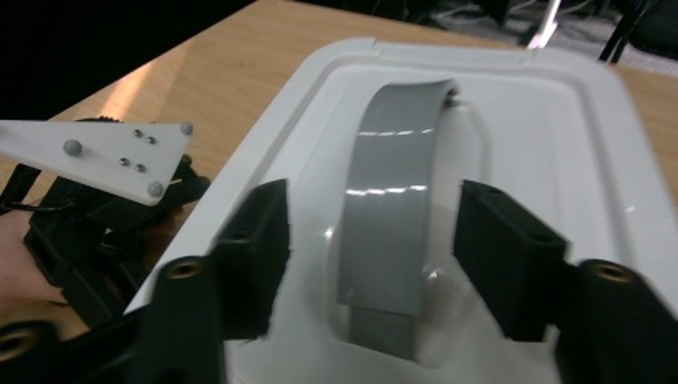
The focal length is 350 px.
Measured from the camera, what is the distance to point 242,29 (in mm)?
557

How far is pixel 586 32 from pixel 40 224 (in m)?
2.097

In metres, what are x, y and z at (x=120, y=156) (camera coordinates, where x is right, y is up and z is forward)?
(-0.104, 0.017, 0.165)

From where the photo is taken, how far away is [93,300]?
0.574 feet

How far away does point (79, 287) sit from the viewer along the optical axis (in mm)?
174

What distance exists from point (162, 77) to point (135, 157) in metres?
0.371

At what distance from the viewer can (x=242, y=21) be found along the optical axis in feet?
1.898

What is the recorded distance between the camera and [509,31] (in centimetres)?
168.9

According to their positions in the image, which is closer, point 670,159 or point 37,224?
point 37,224

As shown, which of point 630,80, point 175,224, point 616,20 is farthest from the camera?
point 616,20

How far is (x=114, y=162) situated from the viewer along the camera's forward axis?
161 millimetres

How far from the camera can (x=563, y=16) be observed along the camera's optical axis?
173.1 centimetres

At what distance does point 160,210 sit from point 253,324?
7.27 inches

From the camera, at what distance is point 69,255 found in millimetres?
172

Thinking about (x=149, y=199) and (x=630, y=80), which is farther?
(x=630, y=80)

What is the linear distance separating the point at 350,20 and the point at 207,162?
340 millimetres

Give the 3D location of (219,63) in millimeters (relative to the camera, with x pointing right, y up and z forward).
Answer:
(-168, 182, 490)
